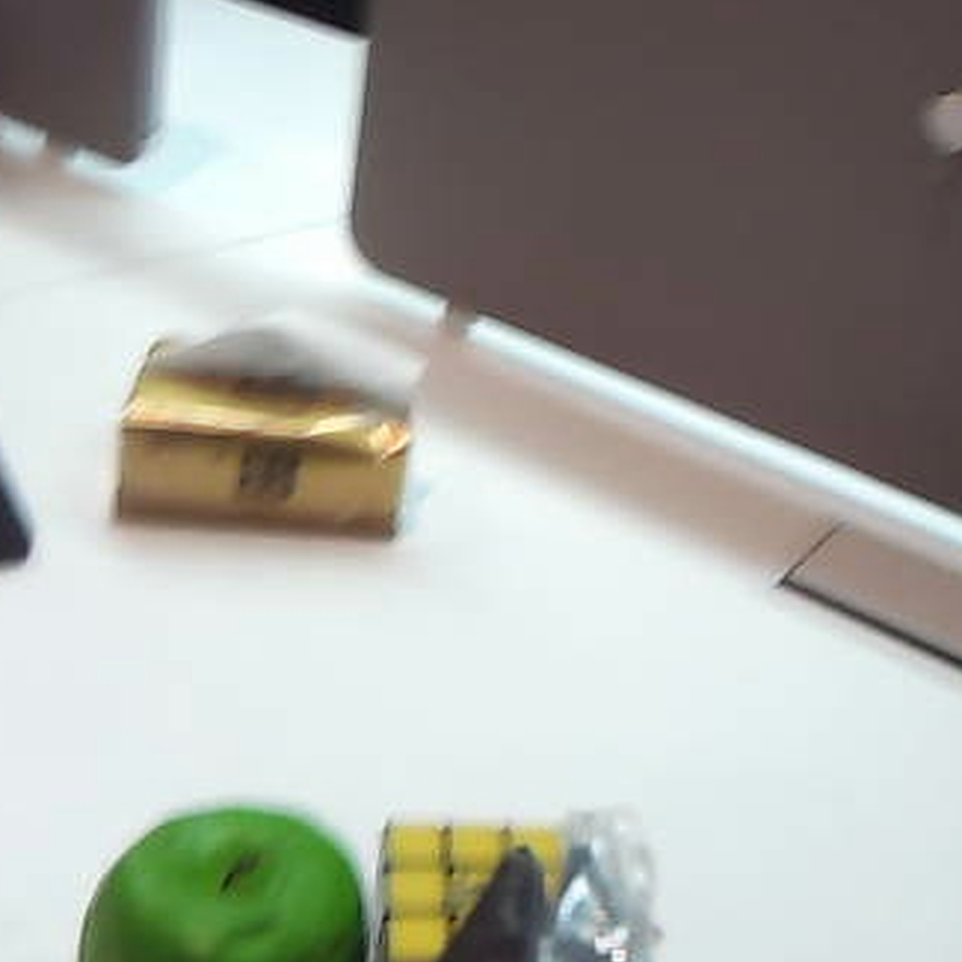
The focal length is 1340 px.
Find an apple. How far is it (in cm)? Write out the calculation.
Location: (223, 930)
Endpoints: (84, 935), (362, 935)
Apparent span = 362 - 84 = 278 px
True span ≈ 7.5 cm
Distance from the camera = focal length * true span / apparent span = 1340 * 7.5 / 278 = 36.2 cm
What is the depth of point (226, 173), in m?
1.18
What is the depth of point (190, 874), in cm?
37.8
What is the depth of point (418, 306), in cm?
98.6
